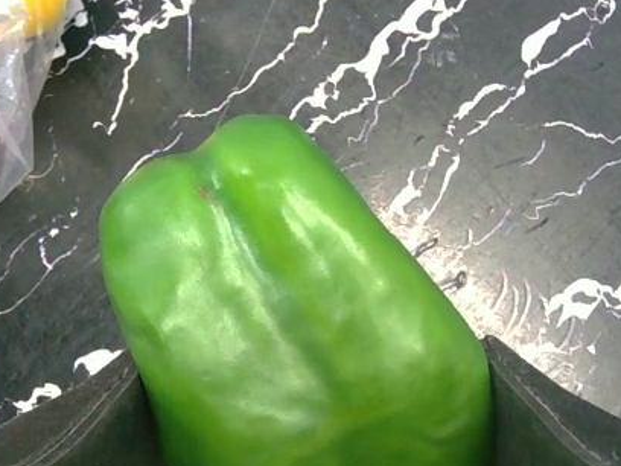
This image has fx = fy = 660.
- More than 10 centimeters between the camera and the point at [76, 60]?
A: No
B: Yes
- B
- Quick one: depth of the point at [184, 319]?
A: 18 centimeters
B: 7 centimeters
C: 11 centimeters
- C
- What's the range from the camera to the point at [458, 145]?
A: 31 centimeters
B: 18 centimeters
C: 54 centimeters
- A
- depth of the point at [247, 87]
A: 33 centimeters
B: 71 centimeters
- A
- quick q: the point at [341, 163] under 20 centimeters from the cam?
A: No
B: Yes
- A
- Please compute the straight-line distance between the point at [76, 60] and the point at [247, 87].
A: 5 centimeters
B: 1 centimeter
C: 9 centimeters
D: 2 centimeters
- C
